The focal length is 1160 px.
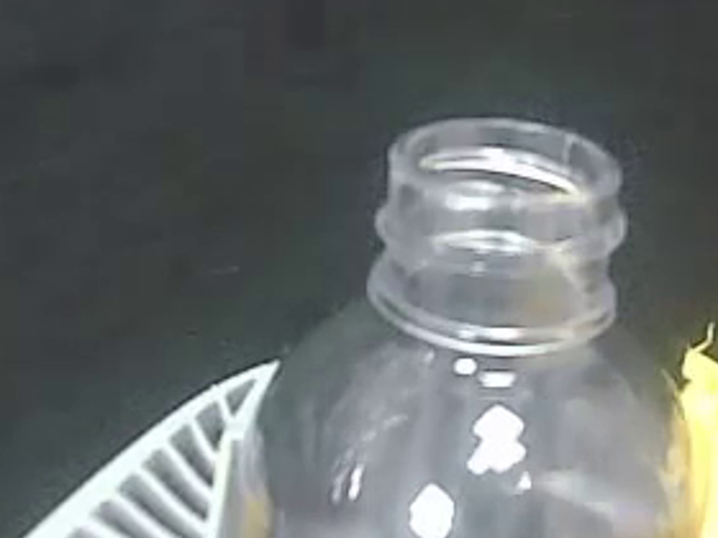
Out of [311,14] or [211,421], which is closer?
[211,421]

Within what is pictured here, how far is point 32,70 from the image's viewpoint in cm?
19.4

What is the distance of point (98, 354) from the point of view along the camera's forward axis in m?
0.188

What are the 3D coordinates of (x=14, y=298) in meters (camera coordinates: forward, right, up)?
(0.188, -0.054, -0.005)

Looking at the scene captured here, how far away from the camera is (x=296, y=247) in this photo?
0.194 m

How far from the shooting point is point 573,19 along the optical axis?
0.207 m

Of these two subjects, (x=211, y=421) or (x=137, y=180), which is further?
(x=137, y=180)

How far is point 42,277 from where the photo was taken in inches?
7.44

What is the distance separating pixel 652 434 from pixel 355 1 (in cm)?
11.9

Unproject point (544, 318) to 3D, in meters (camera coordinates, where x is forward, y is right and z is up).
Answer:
(0.104, 0.017, -0.005)

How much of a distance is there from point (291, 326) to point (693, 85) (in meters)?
0.085

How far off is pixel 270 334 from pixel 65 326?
32 mm

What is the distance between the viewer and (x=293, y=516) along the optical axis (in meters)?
0.103

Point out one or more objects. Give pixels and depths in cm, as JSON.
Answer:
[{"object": "bottle", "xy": [498, 221], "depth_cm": 10.3}]

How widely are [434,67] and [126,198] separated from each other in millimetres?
57

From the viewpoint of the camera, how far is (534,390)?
0.339ft

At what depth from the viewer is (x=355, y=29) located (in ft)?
0.662
